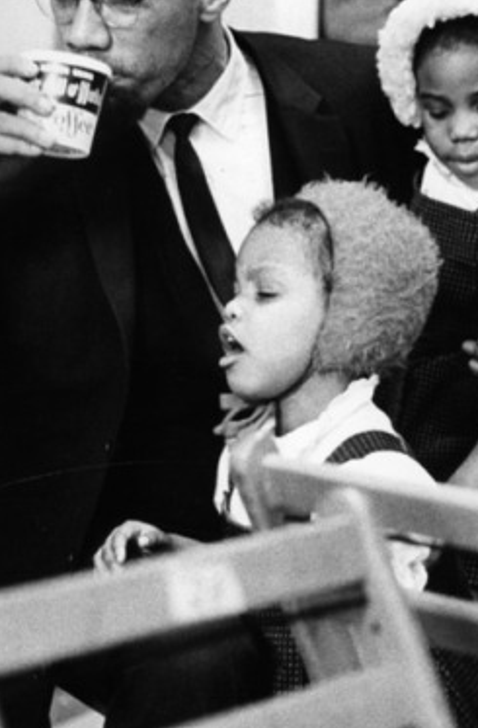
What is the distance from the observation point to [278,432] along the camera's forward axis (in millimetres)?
2347

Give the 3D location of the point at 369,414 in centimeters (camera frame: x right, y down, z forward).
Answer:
(16, 6, 231)

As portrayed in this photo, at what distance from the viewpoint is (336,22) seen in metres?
3.84

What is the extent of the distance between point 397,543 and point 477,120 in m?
0.68

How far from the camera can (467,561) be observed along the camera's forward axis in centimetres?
255

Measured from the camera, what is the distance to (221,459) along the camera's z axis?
241 centimetres

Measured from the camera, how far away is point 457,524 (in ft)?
5.18

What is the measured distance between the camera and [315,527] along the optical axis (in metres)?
1.52

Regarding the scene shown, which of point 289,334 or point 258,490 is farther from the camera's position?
point 289,334

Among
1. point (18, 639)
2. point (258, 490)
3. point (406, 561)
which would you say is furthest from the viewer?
point (406, 561)

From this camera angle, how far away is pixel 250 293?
7.55 ft

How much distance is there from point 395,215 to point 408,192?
16.3 inches

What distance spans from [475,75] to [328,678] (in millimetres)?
1053

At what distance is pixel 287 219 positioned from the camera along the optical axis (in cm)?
231

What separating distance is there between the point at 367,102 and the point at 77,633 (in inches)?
59.8

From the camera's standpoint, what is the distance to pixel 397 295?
230cm

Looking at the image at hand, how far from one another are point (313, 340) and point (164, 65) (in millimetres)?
446

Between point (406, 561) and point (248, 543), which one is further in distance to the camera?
point (406, 561)

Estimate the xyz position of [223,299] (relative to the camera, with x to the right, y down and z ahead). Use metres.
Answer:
(-0.02, -0.08, 2.50)

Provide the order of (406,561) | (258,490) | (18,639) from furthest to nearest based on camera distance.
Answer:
(406,561) > (258,490) > (18,639)

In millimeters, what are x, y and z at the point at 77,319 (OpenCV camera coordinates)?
(-206, -57, 2461)

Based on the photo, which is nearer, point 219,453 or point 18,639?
point 18,639

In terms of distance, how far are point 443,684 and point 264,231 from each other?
0.57 meters
